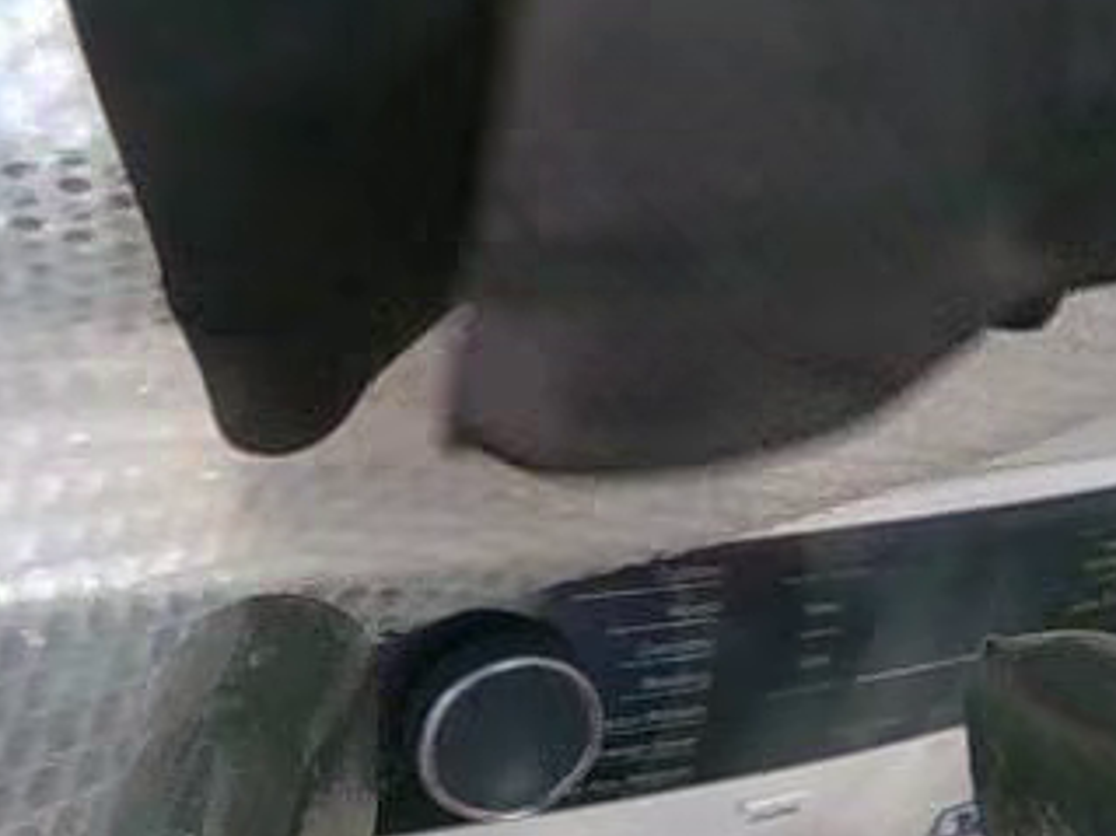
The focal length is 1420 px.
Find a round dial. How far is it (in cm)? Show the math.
Pixel: (505, 715)
Opposite edges: (420, 778), (578, 673)
Span in pixels = sqrt((578 - 420)**2 + (778 - 673)**2) = 190 px
True span ~ 4.7 cm
Depth = focal length * true span / span in pixels = 1420 * 4.7 / 190 = 35.1 cm
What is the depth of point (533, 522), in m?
0.314
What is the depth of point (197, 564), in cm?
25.1
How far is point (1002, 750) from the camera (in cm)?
9.6
